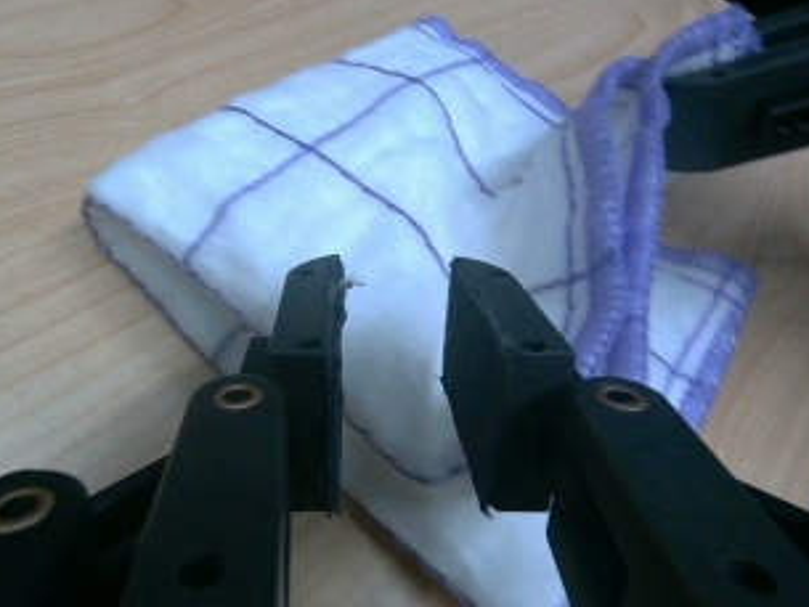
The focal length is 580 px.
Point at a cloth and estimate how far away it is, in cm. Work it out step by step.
Pixel: (407, 160)
Endpoints: (343, 59), (707, 408)
Size in the image = √((707 − 343)² + (408 − 59)²) = 504 px
Actual size ≈ 14.3 cm
Depth = focal length × actual size / size in the image = 580 × 14.3 / 504 = 16.5 cm
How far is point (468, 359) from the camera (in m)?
0.09
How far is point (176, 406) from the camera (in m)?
0.13
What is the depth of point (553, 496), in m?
0.08
